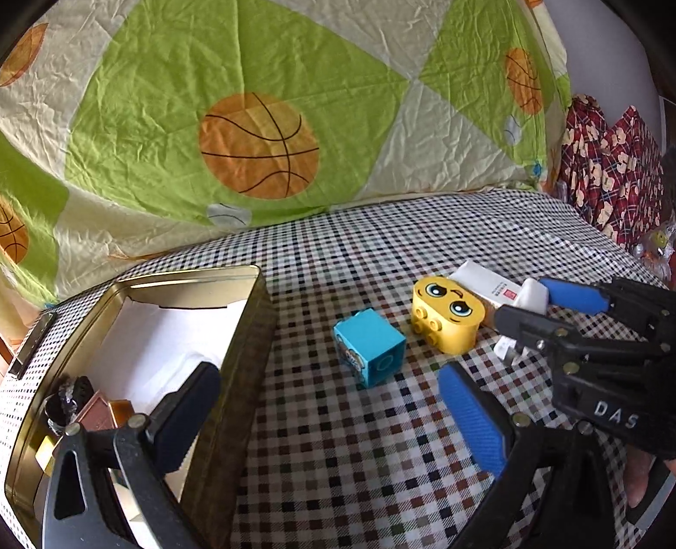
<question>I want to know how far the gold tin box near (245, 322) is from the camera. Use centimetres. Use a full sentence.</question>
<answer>The camera is separated from the gold tin box near (245, 322) by 16.1 cm.</answer>
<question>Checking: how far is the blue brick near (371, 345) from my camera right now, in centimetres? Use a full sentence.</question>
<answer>In this image, the depth of the blue brick near (371, 345) is roughly 15.7 cm.</answer>
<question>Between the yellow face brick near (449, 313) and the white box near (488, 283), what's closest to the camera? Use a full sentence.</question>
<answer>Of the two, the yellow face brick near (449, 313) and the white box near (488, 283), the one nearest the camera is the yellow face brick.</answer>
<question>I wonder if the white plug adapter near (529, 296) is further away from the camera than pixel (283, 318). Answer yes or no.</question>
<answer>No.</answer>
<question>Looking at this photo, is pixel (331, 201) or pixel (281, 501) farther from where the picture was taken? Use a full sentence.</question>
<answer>Checking pixel (331, 201) against pixel (281, 501), the farther from the camera turns out to be pixel (331, 201).</answer>
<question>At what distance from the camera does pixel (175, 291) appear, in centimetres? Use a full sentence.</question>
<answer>Pixel (175, 291) is at a depth of 23.1 cm.</answer>
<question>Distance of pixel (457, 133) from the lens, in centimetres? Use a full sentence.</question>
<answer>The distance from the camera to pixel (457, 133) comes out to 37.7 cm.</answer>
